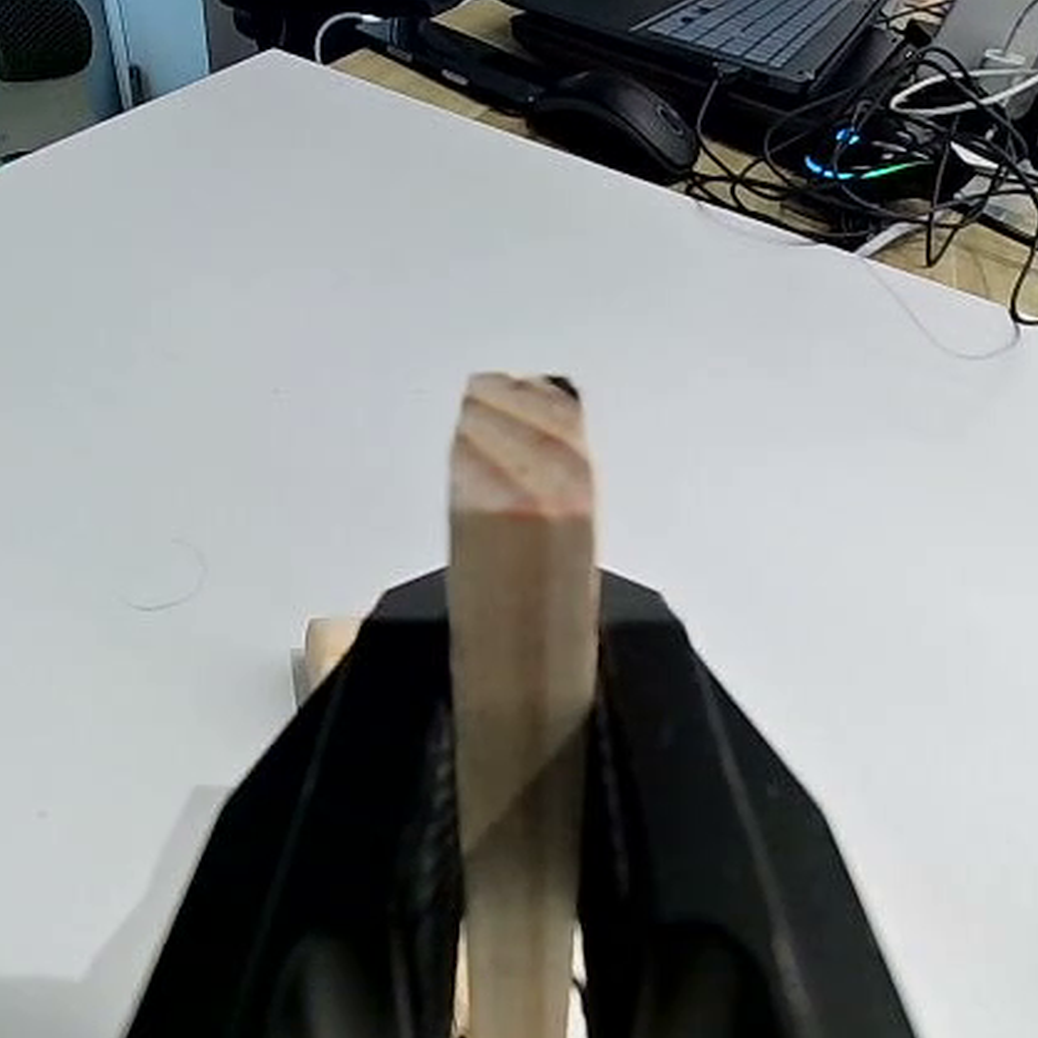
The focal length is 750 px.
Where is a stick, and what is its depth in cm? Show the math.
Pixel: (520, 577)
Edge pixels: (458, 758), (582, 758)
Apparent size = 582 - 458 = 124 px
True size: about 1.1 cm
Depth = focal length * true size / apparent size = 750 * 1.1 / 124 = 6.7 cm
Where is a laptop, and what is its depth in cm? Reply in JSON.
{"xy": [780, 18], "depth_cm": 63.0}
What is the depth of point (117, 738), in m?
0.197
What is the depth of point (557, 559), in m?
0.061
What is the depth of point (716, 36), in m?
0.577
